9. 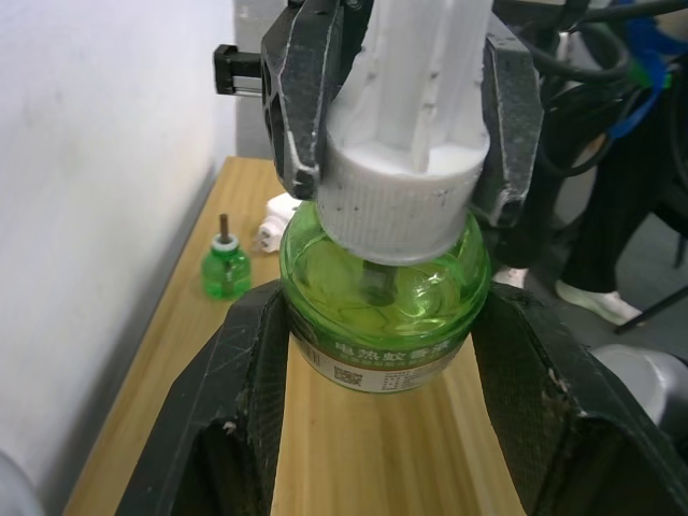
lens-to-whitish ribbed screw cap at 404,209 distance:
6 centimeters
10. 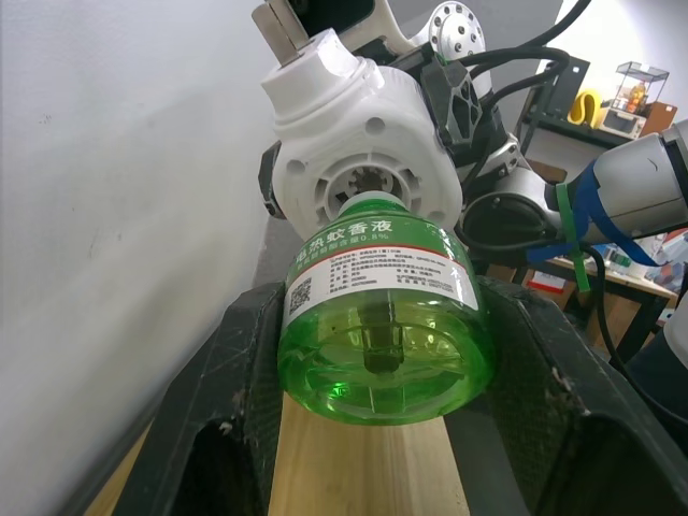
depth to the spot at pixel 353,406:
9 centimeters
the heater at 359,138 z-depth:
12 centimeters
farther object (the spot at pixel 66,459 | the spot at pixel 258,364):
the spot at pixel 66,459
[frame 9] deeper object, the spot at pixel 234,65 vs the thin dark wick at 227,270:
the thin dark wick at 227,270
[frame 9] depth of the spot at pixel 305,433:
28 centimeters
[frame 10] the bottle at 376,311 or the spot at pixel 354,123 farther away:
the spot at pixel 354,123
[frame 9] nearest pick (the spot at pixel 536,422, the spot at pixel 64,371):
the spot at pixel 536,422
